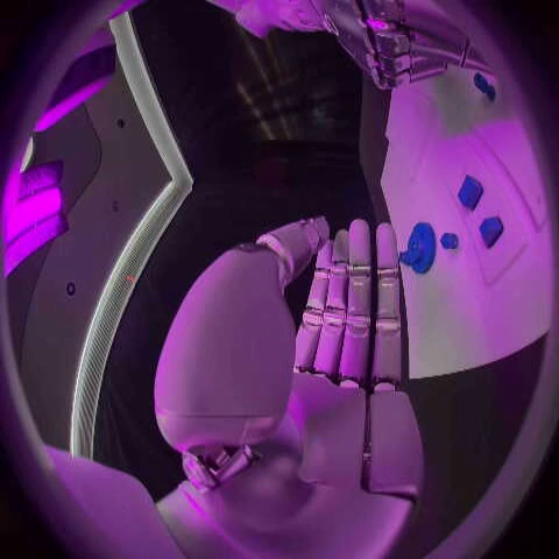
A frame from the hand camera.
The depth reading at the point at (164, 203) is 1.16 m.
